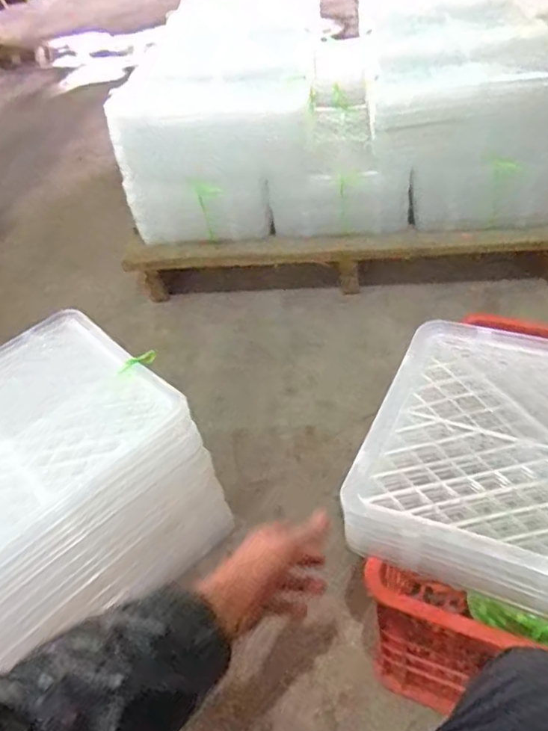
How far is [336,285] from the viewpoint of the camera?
137.9 centimetres

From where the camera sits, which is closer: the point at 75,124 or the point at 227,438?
the point at 227,438

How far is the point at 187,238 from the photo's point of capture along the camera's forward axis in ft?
4.471

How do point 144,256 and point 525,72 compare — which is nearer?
point 525,72

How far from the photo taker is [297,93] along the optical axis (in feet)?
4.065

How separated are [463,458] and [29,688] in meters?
0.449

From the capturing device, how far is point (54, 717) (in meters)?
0.372

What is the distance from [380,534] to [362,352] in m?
0.659

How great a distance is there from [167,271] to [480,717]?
47.05 inches

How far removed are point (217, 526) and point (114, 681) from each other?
578 mm

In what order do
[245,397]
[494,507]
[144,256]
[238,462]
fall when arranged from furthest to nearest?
[144,256]
[245,397]
[238,462]
[494,507]

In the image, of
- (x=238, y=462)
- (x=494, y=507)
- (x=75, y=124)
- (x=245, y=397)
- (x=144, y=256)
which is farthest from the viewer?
(x=75, y=124)

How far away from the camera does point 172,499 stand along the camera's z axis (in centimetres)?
86.6

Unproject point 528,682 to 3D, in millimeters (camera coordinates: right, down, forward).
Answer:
(166, 206, 376)

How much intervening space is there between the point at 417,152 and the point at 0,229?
1234 millimetres

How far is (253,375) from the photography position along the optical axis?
126.0cm

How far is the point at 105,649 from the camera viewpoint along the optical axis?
417 mm

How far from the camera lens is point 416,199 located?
1236 mm

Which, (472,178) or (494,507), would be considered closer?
(494,507)

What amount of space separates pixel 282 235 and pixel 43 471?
0.762m

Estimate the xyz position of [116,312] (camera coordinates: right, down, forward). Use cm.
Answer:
(-37.5, -12.7, 146.3)

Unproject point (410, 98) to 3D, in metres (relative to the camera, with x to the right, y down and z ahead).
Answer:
(0.257, -0.503, 1.123)

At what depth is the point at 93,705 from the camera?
384mm
